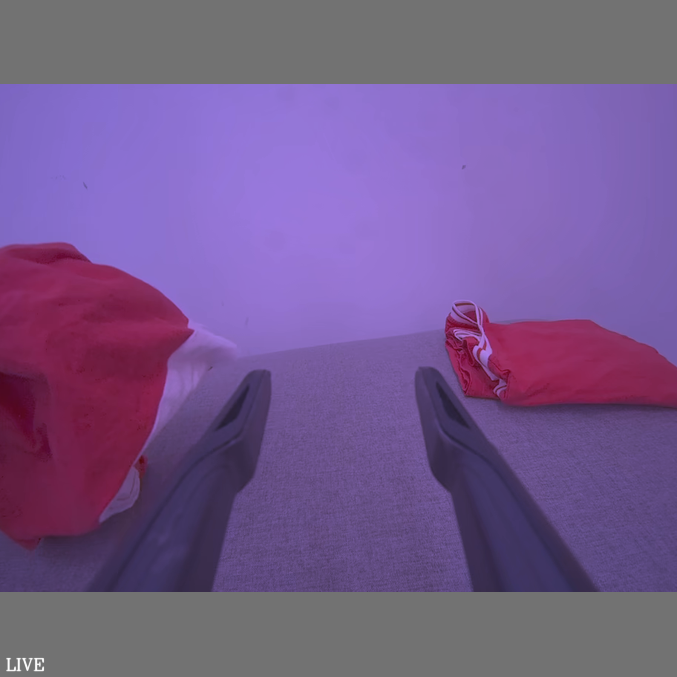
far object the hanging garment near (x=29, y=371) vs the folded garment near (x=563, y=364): The folded garment.
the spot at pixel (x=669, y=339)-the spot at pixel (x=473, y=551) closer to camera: The spot at pixel (x=473, y=551).
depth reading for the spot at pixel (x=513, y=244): 0.606 m.
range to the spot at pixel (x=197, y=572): 0.060 m.
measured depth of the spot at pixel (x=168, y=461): 0.285 m.
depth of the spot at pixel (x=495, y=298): 0.636 m.
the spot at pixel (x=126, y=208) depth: 0.579 m.
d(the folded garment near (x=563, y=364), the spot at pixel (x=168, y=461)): 0.335 m.
